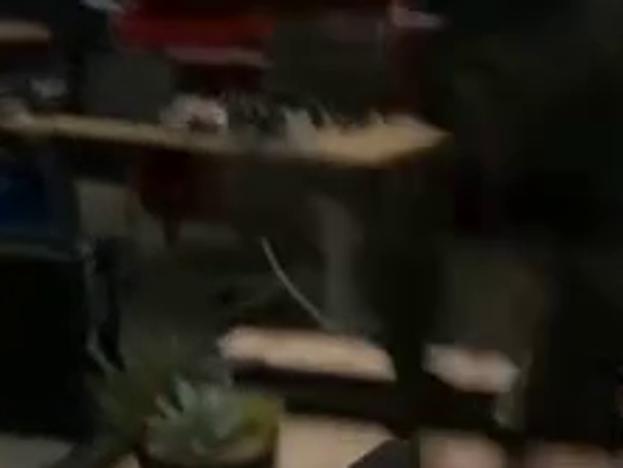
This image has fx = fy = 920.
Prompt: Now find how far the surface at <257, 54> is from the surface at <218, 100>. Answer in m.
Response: 0.609 m

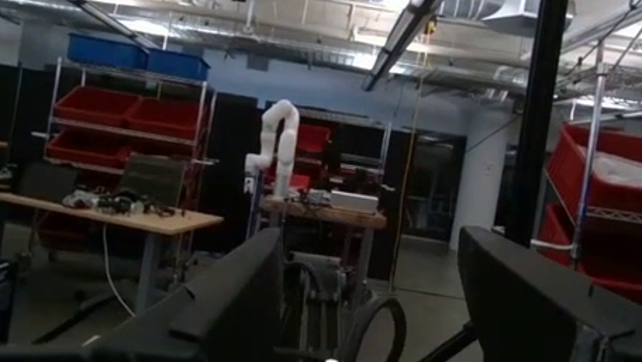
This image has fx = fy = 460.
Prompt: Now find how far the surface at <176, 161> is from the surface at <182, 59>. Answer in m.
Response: 0.868 m

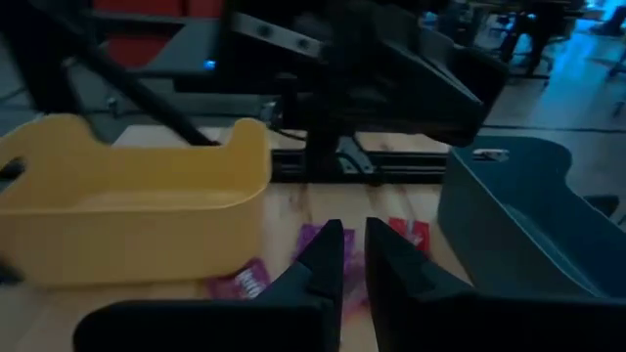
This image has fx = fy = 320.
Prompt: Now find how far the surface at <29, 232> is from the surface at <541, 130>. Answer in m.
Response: 3.469 m

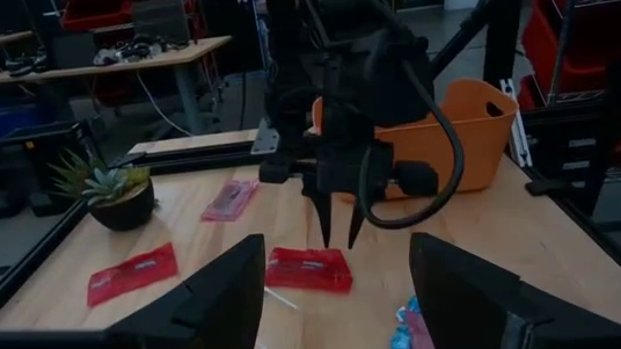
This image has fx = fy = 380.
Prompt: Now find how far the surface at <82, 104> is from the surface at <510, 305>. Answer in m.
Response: 4.309 m

